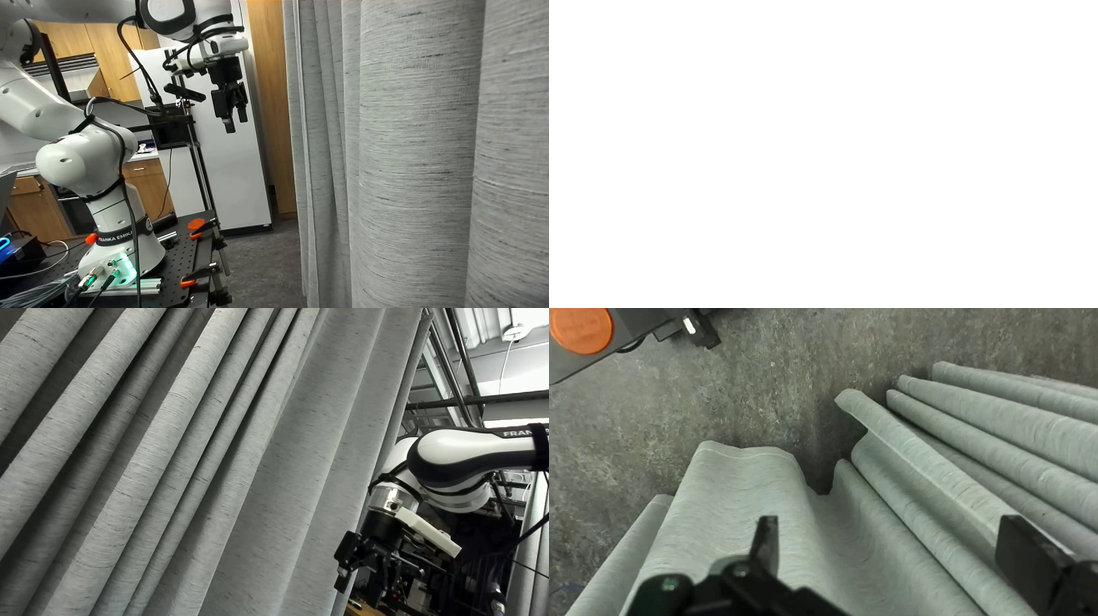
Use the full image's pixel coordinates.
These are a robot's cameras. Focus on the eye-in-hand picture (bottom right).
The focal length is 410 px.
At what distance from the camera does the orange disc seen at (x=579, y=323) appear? 47cm
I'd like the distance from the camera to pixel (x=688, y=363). 138cm
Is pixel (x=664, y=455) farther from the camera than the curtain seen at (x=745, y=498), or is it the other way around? Pixel (x=664, y=455)
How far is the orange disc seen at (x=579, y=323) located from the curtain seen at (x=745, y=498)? 56cm
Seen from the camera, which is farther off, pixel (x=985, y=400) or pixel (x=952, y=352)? Pixel (x=952, y=352)
